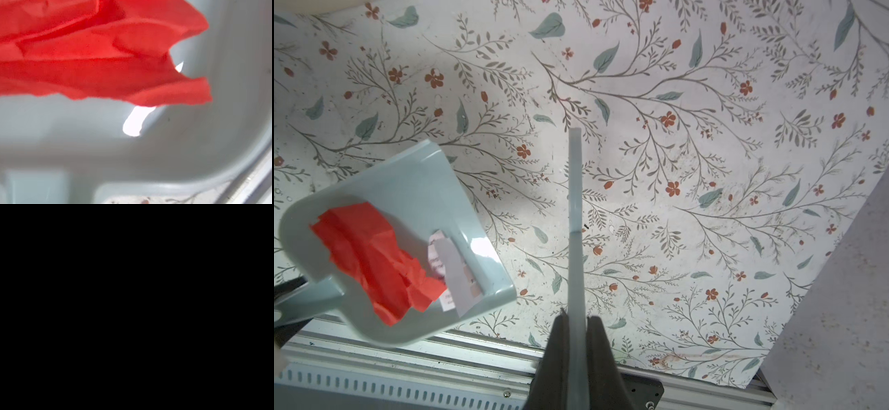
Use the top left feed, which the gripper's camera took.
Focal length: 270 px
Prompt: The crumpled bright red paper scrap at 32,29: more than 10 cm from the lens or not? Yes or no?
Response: no

